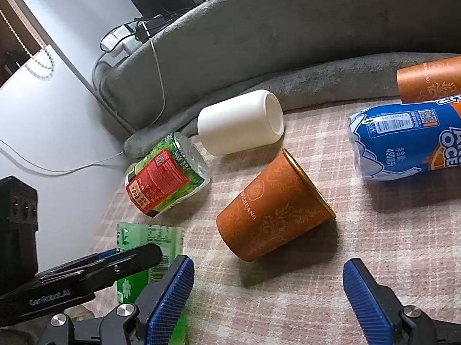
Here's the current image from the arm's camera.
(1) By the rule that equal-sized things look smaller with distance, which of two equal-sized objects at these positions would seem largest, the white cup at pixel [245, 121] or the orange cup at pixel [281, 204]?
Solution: the orange cup
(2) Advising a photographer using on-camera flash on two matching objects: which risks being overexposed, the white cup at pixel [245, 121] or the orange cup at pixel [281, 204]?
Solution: the orange cup
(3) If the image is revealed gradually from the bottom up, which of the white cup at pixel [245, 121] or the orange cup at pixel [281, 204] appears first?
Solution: the orange cup
